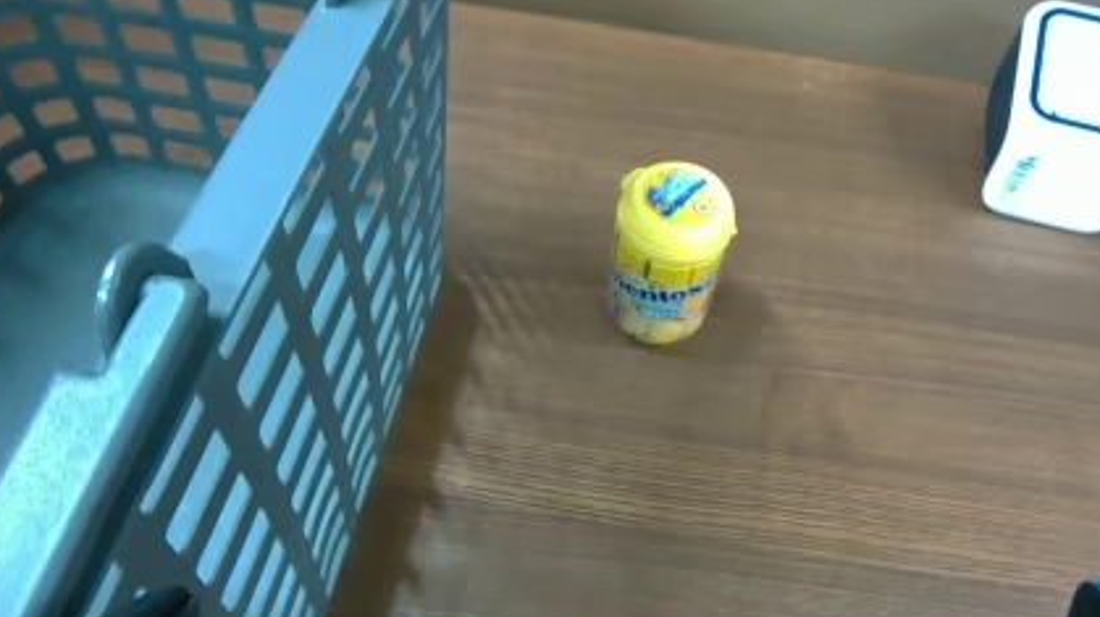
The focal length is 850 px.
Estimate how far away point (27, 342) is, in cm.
40.3
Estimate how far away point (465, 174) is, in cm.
53.3
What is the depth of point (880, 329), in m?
0.492
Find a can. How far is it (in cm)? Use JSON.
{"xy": [673, 232], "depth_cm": 39.9}
